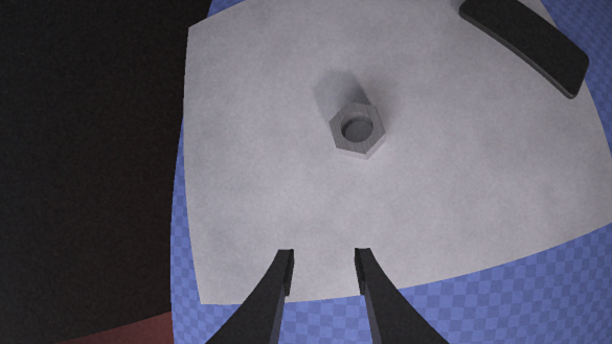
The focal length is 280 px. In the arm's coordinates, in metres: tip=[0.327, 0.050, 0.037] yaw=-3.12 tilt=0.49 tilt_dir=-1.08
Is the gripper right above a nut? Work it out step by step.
Nut: at (350, 117)
Spot straight below the gripper: (356, 238)
Gap right in the picture ≈ 0.001 m
Gap up in the picture ≈ 0.095 m
Picture right, in the arm's axes = (cos(yaw), sin(yaw)) = (cos(-3.12), sin(-3.12)) = (-1.000, -0.022)
Picture up, in the arm's axes = (-sin(yaw), cos(yaw)) = (0.022, -1.000)
Move = gap right * picture right + gap up * picture up = 0.001 * (-1.000, -0.022) + 0.095 * (0.022, -1.000) = (0.001, -0.095) m
Goal = tip + move = (0.327, 0.050) + (0.001, -0.095) = (0.328, -0.045) m
Length of the move = sqrt(0.001^2 + (-0.095)^2) = 0.095 m
Lined up (within 0.02 m)? 0.095 >= 0.02, so no
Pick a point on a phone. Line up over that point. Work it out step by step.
Phone: at (527, 37)
Spot straight below the gripper: (356, 238)
Gap right in the picture ≈ 0.180 m
Gap up in the picture ≈ 0.172 m
Picture right, in the arm's axes = (cos(yaw), sin(yaw)) = (cos(-3.12), sin(-3.12)) = (-1.000, -0.022)
Picture up, in the arm's axes = (-sin(yaw), cos(yaw)) = (0.022, -1.000)
Move = gap right * picture right + gap up * picture up = 0.180 * (-1.000, -0.022) + 0.172 * (0.022, -1.000) = (-0.176, -0.176) m
Goal = tip + move = (0.327, 0.050) + (-0.176, -0.176) = (0.151, -0.126) m
Length of the move = sqrt((-0.176)^2 + (-0.176)^2) = 0.249 m
Lined up to begin with (within 0.02 m)? 0.249 >= 0.02, so no
